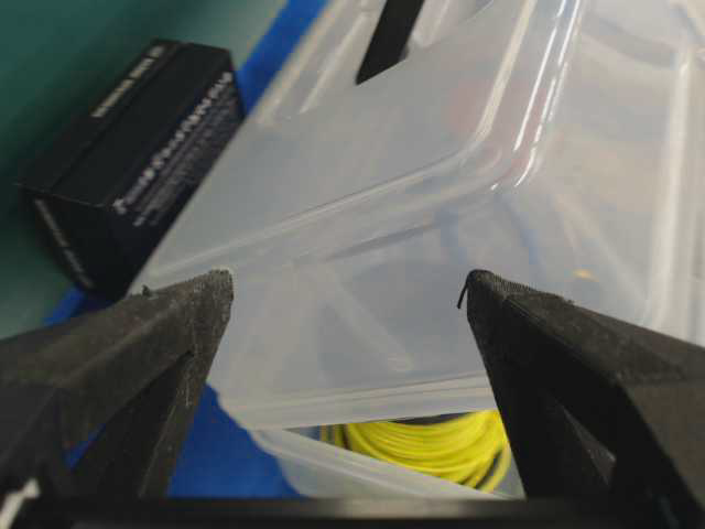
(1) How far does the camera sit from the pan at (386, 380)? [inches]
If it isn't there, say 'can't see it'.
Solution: can't see it
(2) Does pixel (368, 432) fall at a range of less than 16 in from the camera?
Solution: Yes
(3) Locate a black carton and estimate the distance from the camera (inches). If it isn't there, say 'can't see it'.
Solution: (133, 165), 13.2 in
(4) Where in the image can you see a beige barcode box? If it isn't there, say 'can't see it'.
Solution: can't see it
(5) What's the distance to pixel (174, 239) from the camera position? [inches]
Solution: 14.3 in
